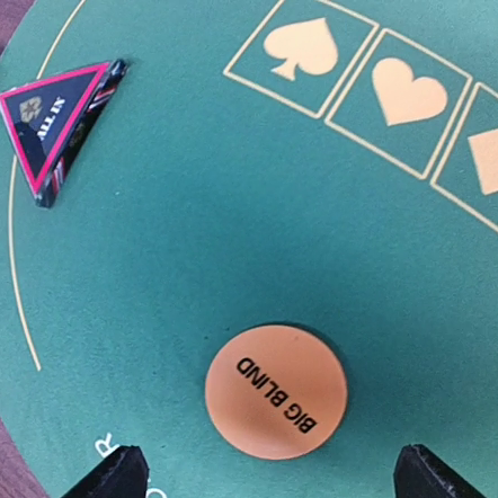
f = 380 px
Looking at the fingertips, which is closer: the triangle marker @ [55, 118] or the orange disc button @ [276, 392]? Answer in JSON.
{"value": "orange disc button"}
